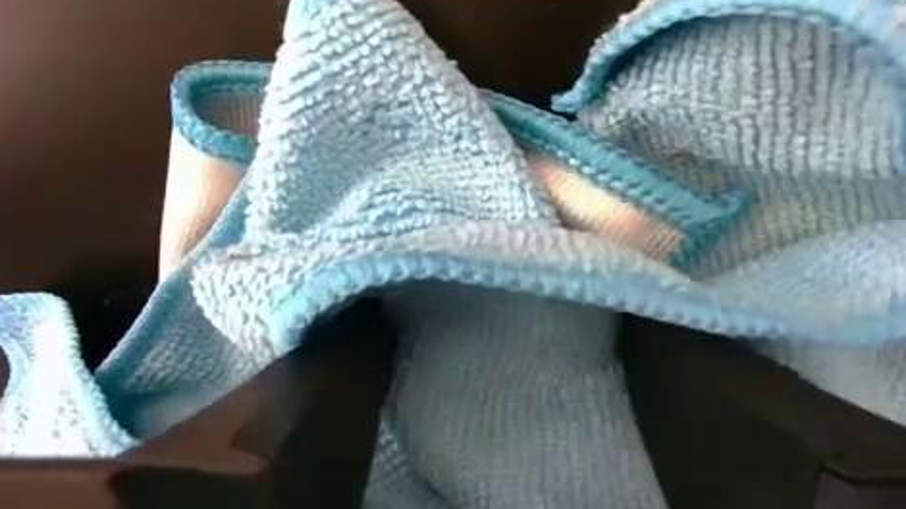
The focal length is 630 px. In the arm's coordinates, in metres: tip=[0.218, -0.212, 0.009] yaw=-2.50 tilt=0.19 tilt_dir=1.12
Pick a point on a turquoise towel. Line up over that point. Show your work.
Turquoise towel: at (502, 446)
Spot straight below the gripper: (506, 327)
Gap right in the image ≈ 0.001 m
Gap up in the image ≈ -0.013 m
Image right, in the arm's axes = (cos(yaw), sin(yaw)) = (cos(-2.50), sin(-2.50)) = (-0.801, -0.598)
Image up, in the arm's axes = (-sin(yaw), cos(yaw)) = (0.598, -0.801)
Move = gap right × image right + gap up × image up = 0.001 × (-0.801, -0.598) + (-0.013) × (0.598, -0.801) = (-0.009, 0.010) m
Goal = tip + move = (0.218, -0.212) + (-0.009, 0.010) = (0.209, -0.202) m
Distance to move = √((-0.009)² + 0.010²) = 0.013 m
Already lined up (within 0.02 m)? 0.013 < 0.02, so yes
